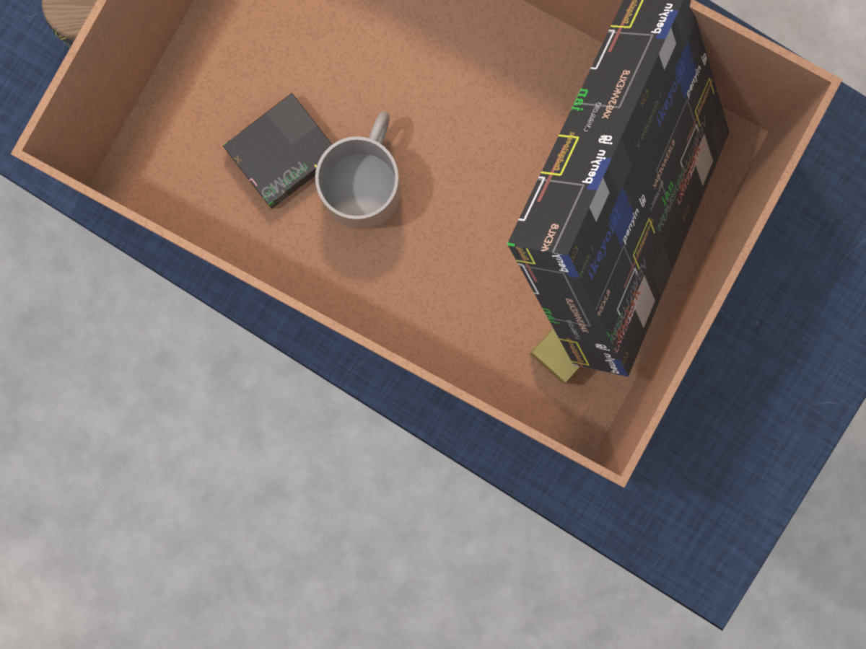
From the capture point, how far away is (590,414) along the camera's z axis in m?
1.343

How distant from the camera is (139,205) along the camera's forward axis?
135.5 centimetres

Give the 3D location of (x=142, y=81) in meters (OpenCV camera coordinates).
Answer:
(-0.296, -0.247, 1.345)

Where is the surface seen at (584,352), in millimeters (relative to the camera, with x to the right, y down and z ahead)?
(134, 25, 1167)

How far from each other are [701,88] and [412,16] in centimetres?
32.8

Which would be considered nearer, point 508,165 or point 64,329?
point 508,165

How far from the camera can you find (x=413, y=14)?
136.4 cm

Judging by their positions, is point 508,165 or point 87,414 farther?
point 87,414

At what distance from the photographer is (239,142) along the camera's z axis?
132.9 cm

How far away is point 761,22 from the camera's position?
2228 millimetres

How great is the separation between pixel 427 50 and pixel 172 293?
0.976 meters

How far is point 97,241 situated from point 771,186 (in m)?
1.361

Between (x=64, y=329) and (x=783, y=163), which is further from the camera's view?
(x=64, y=329)

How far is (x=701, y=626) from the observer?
217.8 cm

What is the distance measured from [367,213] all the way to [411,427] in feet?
0.733

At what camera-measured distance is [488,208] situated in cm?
135.4

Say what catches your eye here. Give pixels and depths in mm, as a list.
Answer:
- mug [359,179]: 1352 mm

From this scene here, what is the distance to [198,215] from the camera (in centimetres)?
135.4
